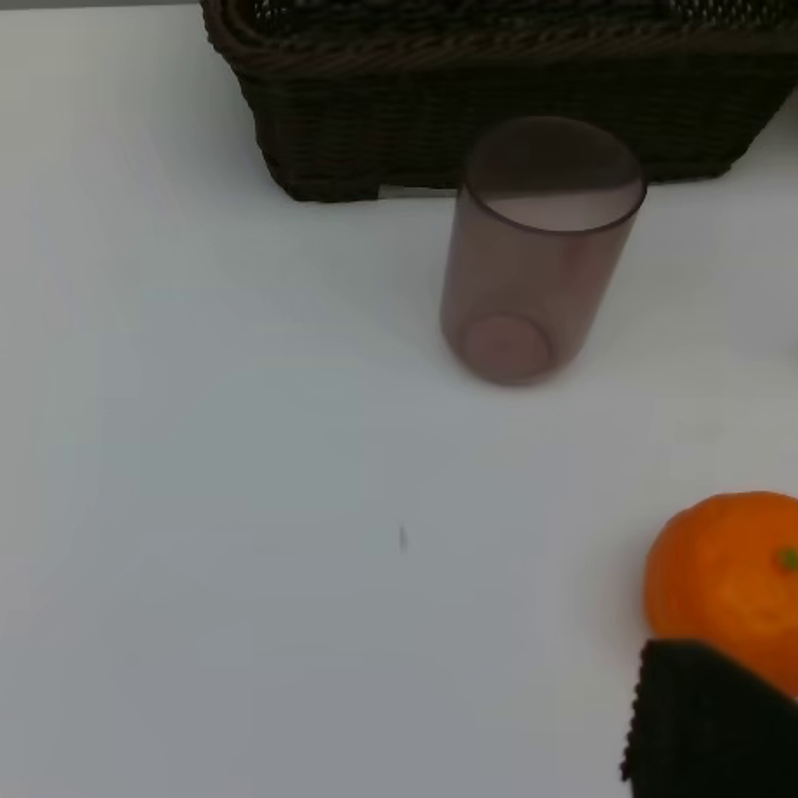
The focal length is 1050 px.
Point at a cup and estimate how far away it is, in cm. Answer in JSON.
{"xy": [536, 252], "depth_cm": 39.8}
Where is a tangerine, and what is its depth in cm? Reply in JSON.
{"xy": [738, 583], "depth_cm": 35.8}
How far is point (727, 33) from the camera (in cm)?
42.7
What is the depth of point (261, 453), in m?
0.450
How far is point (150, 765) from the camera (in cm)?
36.5
